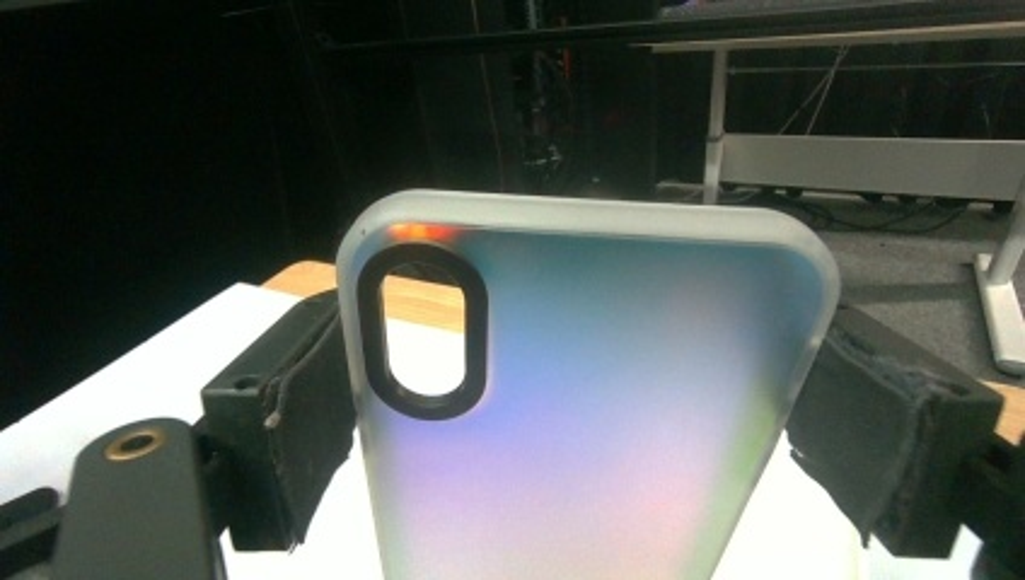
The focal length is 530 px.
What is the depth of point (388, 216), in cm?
6.7
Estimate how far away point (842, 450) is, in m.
0.077
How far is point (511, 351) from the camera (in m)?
0.074
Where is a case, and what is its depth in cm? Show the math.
Pixel: (571, 470)
Opposite edges: (354, 385), (798, 385)
Size in pixels = 798 − 354 = 444 px
Actual size ≈ 6.5 cm
Distance from the camera = focal length × actual size / size in pixels = 530 × 6.5 / 444 = 7.8 cm
